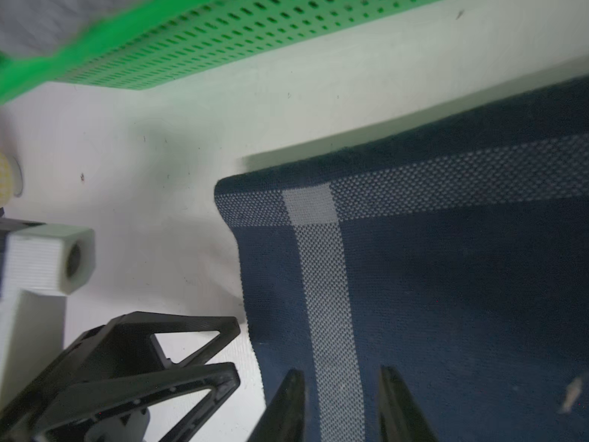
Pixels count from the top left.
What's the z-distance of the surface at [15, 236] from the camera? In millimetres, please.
126 millimetres
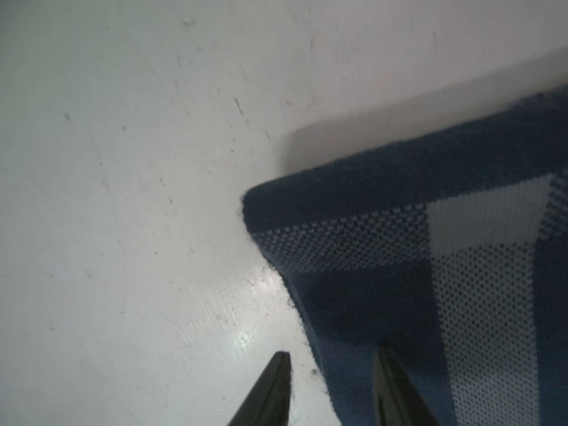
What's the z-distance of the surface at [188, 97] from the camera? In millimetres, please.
100 millimetres
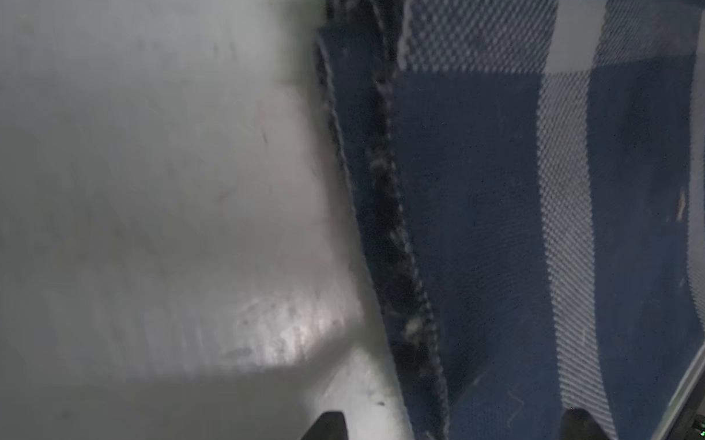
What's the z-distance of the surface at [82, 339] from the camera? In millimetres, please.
79 millimetres
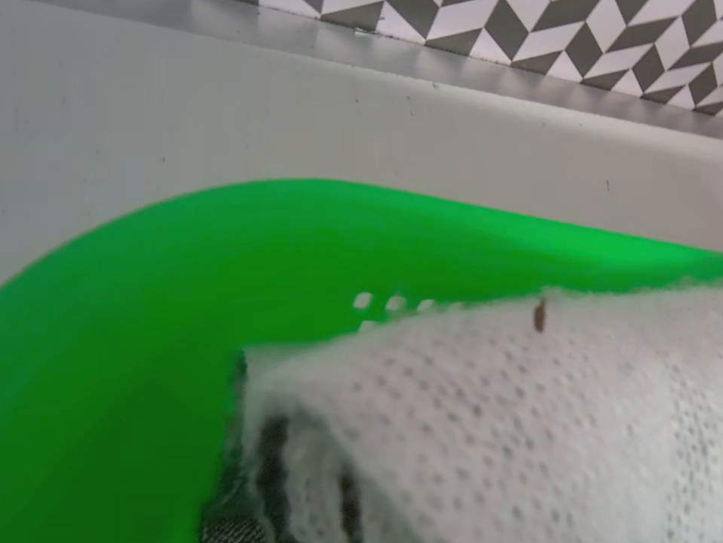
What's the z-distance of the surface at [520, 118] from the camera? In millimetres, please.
277 millimetres
